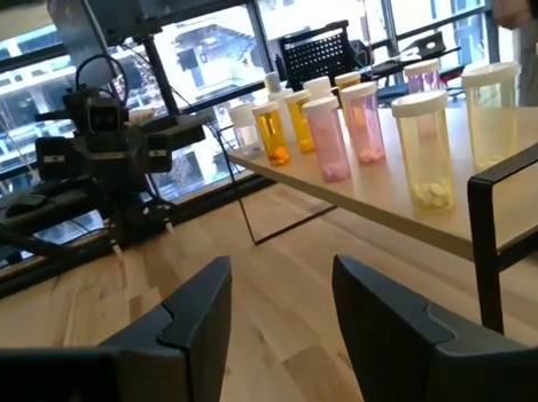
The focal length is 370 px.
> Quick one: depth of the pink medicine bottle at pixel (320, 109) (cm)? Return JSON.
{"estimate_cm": 27.5}
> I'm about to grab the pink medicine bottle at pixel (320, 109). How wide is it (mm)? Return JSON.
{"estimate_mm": 22}
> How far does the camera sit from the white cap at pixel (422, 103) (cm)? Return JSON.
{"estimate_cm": 18.8}
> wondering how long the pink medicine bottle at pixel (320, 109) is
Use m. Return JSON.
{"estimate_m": 0.064}
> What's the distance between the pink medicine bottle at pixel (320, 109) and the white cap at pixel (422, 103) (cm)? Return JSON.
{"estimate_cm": 9.6}
